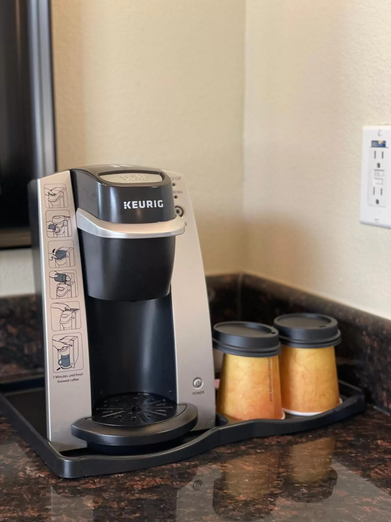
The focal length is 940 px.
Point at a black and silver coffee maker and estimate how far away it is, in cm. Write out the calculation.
Pixel: (121, 309)
Edges: (108, 165), (135, 445)
Apparent span = √((135 − 108)² + (445 − 165)²) = 281 px
True span ≈ 28.5 cm
Distance from the camera = focal length × true span ÷ apparent span = 940 × 28.5 ÷ 281 = 95.3 cm
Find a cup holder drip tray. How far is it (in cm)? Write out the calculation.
Pixel: (135, 421)
Edges: (71, 427), (196, 415)
Apparent span = √((196 − 71)² + (427 − 415)²) = 126 px
True span ≈ 12.7 cm
Distance from the camera = focal length × true span ÷ apparent span = 940 × 12.7 ÷ 126 = 94.7 cm
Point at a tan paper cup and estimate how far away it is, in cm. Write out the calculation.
Pixel: (308, 363)
Edges: (306, 313), (309, 415)
Apparent span = √((309 − 306)² + (415 − 313)²) = 102 px
True span ≈ 11.2 cm
Distance from the camera = focal length × true span ÷ apparent span = 940 × 11.2 ÷ 102 = 103.2 cm
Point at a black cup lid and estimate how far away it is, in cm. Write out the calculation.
Pixel: (307, 330)
Edges: (274, 326), (340, 333)
Apparent span = √((340 − 274)² + (333 − 326)²) = 66 px
True span ≈ 7.4 cm
Distance from the camera = focal length × true span ÷ apparent span = 940 × 7.4 ÷ 66 = 105.4 cm
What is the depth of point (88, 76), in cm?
116.7
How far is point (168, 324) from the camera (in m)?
0.991
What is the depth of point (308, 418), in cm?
101.5
